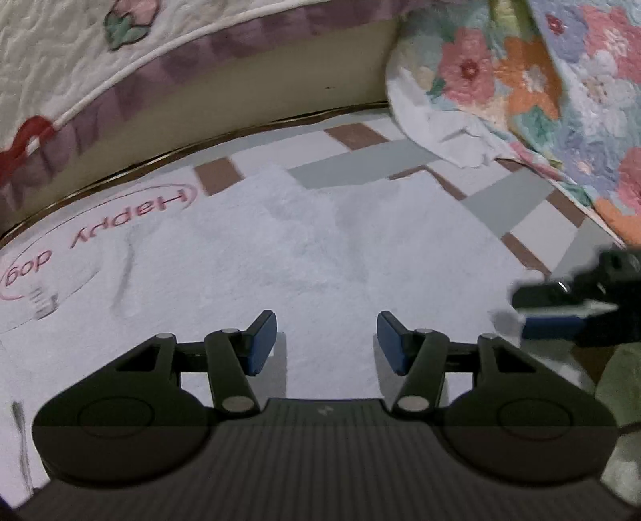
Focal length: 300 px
[request] What is the depth value of the surface at (221, 263)? I need it in cm. Round it. Don't use digits.
[reply] Twenty-two centimetres.
[request] What is the depth value of the surface at (206, 94)? I need it in cm. Round it. Don't use digits.
[reply] Thirty-one centimetres.
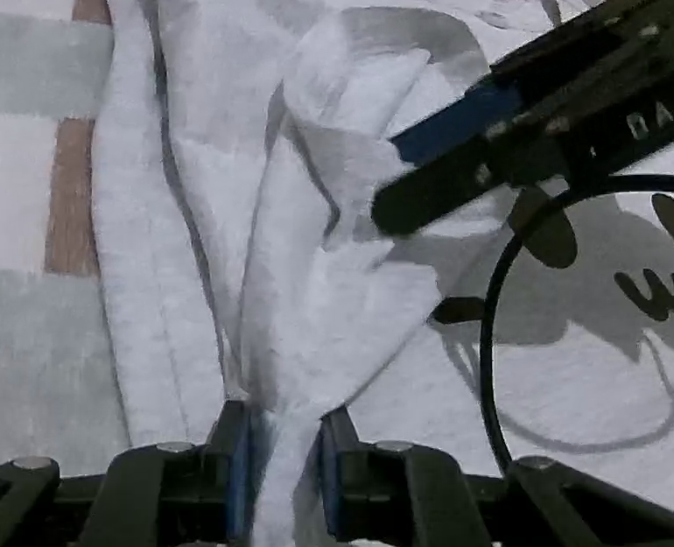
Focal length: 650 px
[request] What is the depth value of the surface at (190, 406)? I need it in cm. Round it. Don't use digits.
[reply] Seventeen centimetres.
[request] What is the depth value of the surface at (143, 213)? I need it in cm. Round it. Don't use digits.
[reply] Twenty-one centimetres.
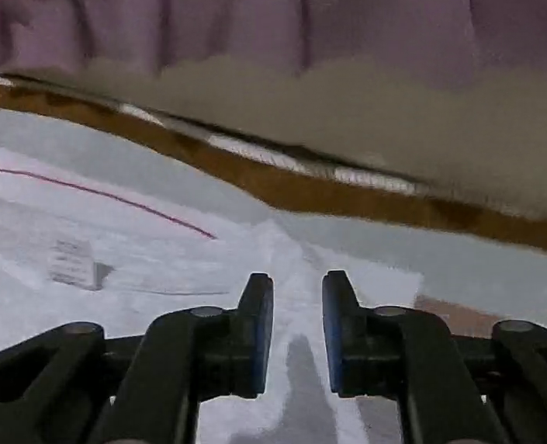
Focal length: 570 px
[request] What is the depth value of the surface at (193, 256)? I need it in cm. Round it. Don't use digits.
[reply] Twenty-five centimetres.
[request] What is the depth value of the surface at (178, 196)? I need it in cm. Round it. Don't use digits.
[reply] Twenty-six centimetres.
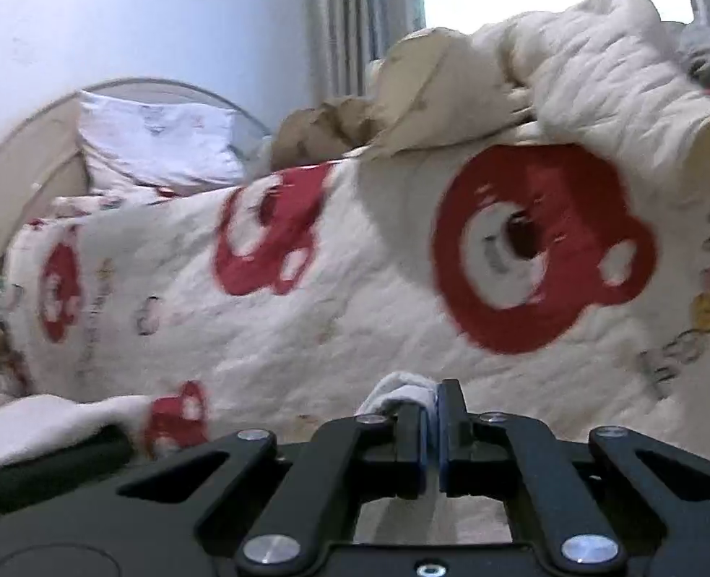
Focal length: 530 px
[request] What is the depth value of the surface at (321, 230)? I need it in cm. Round it. Don't use digits.
[reply] Sixty-seven centimetres.
[request] What is the depth value of the surface at (578, 84)? I need it in cm. Round it. Don't use digits.
[reply] Forty-three centimetres.
